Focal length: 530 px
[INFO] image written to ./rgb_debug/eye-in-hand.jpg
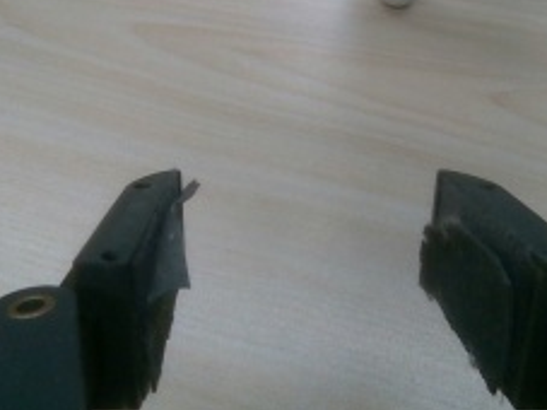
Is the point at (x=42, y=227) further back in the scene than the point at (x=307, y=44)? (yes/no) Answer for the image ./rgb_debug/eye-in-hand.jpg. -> No
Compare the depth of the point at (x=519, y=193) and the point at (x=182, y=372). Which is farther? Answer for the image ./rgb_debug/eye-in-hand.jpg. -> The point at (x=519, y=193)
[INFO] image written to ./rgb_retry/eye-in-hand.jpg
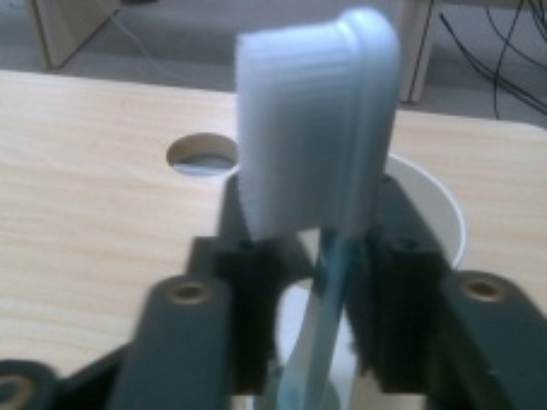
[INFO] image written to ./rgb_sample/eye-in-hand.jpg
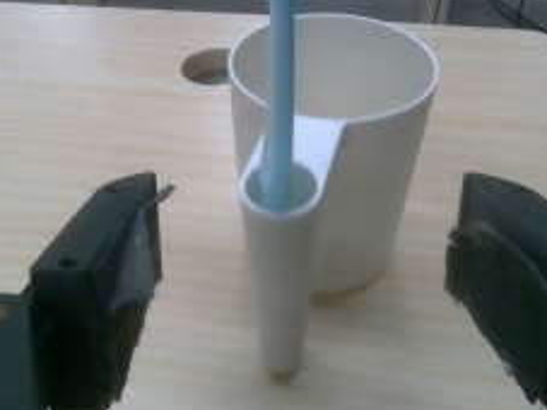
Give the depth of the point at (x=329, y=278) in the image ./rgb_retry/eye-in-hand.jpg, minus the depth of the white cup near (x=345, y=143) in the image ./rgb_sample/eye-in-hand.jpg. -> -0.085 m
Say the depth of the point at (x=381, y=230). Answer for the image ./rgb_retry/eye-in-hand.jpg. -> Around 0.080 m
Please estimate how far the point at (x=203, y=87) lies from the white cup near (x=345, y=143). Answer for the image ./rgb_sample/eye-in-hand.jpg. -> Around 0.207 m
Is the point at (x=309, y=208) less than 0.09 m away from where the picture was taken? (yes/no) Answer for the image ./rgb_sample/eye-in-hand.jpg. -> No
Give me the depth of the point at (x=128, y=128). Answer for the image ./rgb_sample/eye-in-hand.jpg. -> Around 0.322 m
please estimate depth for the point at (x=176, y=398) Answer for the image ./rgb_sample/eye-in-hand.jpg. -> Around 0.205 m
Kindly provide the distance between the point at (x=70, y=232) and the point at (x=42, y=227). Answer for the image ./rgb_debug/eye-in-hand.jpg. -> Around 0.011 m
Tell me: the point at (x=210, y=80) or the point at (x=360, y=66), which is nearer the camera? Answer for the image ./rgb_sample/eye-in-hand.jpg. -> The point at (x=360, y=66)
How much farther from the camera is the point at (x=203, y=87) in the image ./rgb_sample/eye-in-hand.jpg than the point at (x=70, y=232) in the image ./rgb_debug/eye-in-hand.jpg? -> 0.179 m
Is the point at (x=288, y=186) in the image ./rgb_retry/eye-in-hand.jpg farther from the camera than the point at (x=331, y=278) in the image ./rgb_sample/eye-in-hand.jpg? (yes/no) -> No
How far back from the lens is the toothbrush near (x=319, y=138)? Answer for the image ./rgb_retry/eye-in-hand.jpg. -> Around 0.067 m
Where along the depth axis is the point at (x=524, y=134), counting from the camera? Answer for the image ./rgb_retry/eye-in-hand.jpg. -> Around 0.389 m
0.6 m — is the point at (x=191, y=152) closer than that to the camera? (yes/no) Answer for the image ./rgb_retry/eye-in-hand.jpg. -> Yes
